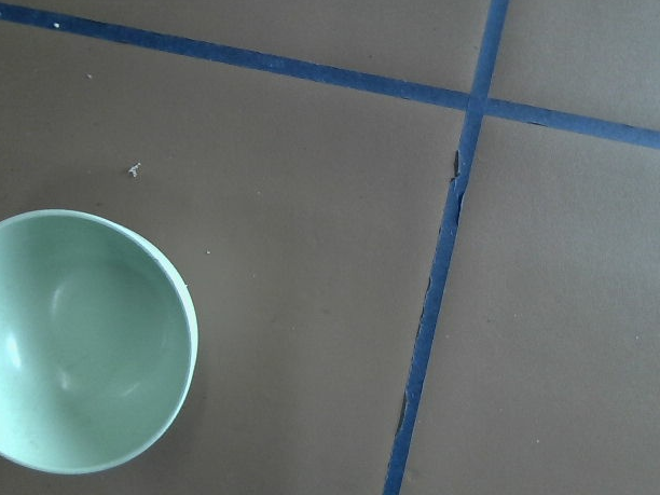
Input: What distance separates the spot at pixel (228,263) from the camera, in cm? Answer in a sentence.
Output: The spot at pixel (228,263) lies at roughly 30.1cm from the camera.
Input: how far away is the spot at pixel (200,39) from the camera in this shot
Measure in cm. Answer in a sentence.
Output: From where the picture was taken, the spot at pixel (200,39) is about 28.9cm away.
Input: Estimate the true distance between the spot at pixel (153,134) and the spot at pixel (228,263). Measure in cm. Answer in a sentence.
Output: The actual distance between the spot at pixel (153,134) and the spot at pixel (228,263) is close to 8.8cm.
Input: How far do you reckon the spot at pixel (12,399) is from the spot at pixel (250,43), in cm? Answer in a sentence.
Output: Taking depth into account, the spot at pixel (12,399) and the spot at pixel (250,43) are 23.8cm apart.
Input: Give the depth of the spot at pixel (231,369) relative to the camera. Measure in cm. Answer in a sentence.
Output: By my estimate, the spot at pixel (231,369) is 30.7cm from the camera.
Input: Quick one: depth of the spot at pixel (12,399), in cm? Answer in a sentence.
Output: From where the picture was taken, the spot at pixel (12,399) is about 27.2cm away.
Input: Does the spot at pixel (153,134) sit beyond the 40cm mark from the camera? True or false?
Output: false
